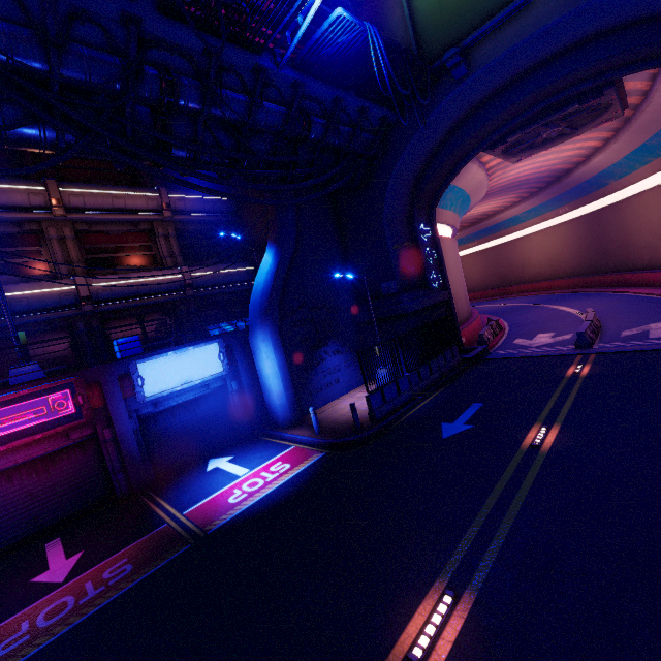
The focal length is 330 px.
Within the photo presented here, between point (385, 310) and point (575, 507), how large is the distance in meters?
11.6

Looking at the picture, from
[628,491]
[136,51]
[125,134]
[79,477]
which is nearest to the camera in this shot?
[628,491]

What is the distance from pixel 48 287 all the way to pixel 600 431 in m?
21.4

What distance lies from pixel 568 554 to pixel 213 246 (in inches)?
882

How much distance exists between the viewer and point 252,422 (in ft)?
51.2

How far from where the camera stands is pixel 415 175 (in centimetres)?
1711

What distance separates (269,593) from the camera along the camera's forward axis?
6180 mm

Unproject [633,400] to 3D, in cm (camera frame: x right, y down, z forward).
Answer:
(906, 208, 988)

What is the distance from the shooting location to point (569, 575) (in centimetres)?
510

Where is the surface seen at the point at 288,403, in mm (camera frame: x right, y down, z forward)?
(-1853, 3226, 14641)

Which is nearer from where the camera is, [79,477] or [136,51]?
[136,51]

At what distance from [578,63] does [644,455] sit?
13.9 meters

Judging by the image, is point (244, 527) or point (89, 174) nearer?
point (244, 527)

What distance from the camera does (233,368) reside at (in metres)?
15.4

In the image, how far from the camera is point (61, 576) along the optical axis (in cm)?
826

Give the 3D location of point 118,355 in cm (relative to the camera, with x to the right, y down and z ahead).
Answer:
(-843, 100, 1312)

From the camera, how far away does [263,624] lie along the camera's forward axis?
5570 mm

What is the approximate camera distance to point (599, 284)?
33.6m

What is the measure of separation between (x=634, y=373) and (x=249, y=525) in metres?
13.7

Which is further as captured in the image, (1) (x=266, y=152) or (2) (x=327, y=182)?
(2) (x=327, y=182)

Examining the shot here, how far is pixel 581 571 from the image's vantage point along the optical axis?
5.11 metres

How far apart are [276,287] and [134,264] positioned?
30.5 ft

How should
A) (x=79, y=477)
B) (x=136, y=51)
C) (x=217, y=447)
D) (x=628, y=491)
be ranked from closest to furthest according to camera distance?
(x=628, y=491)
(x=136, y=51)
(x=79, y=477)
(x=217, y=447)
